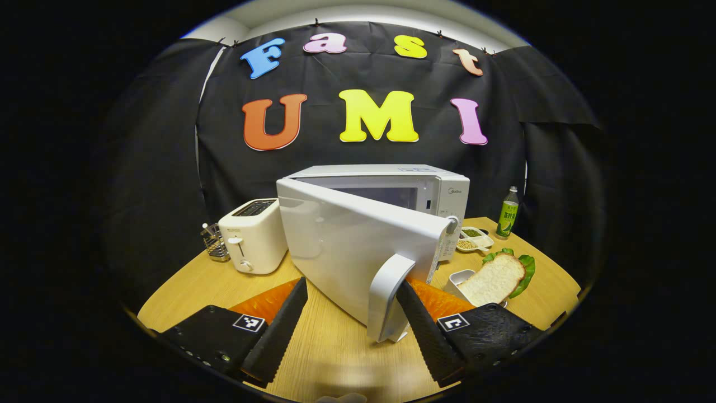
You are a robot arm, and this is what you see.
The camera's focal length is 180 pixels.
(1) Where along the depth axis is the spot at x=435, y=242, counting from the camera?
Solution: 12 cm
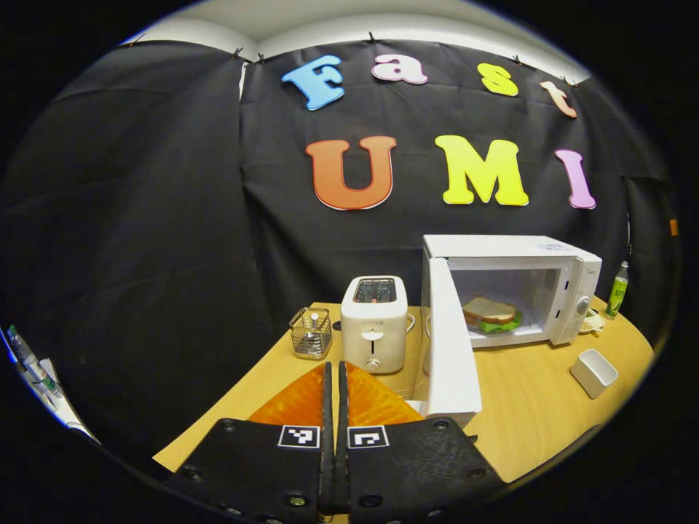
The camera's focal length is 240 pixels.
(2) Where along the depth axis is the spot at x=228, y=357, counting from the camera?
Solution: 67 cm
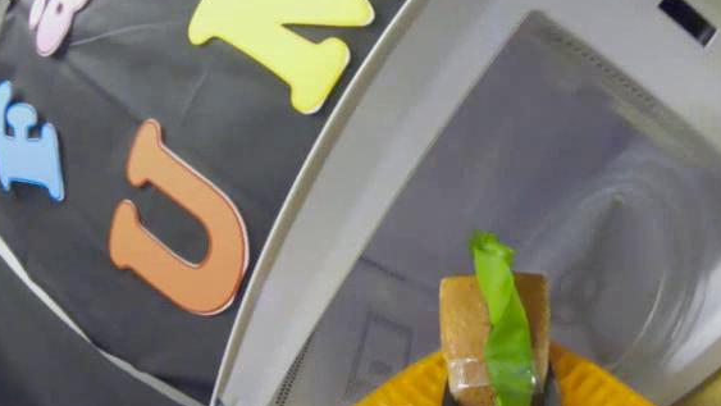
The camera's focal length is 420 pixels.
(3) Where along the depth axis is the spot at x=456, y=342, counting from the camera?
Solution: 11 cm
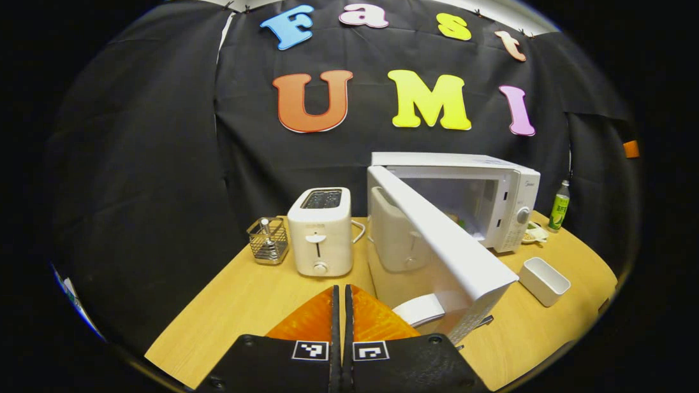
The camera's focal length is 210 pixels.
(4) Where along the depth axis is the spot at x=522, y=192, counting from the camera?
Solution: 32 cm
